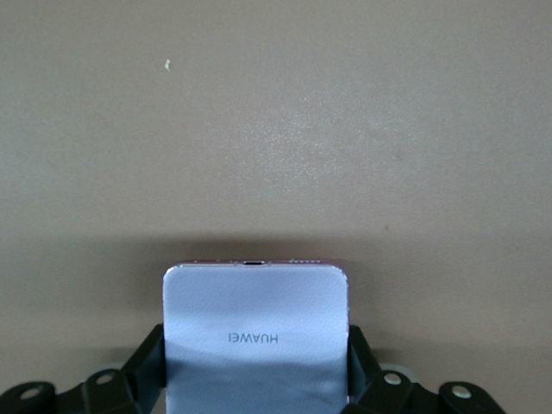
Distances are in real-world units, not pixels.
> The point at (191, 196) is how far from the point at (135, 109)?
I get 45 millimeters.
> Between the point at (459, 211) and the point at (396, 84), what's the distance?
Close to 62 millimeters.
> How far into the scene is the point at (467, 274), counting from the camera?
About 145 millimeters.
> Let me know the depth of the point at (135, 109).
Close to 146 millimeters.
> The point at (0, 159) to the point at (216, 34), how far?
They're about 111 millimeters apart.
> Range to the point at (396, 84)?
It's roughly 144 millimeters from the lens.
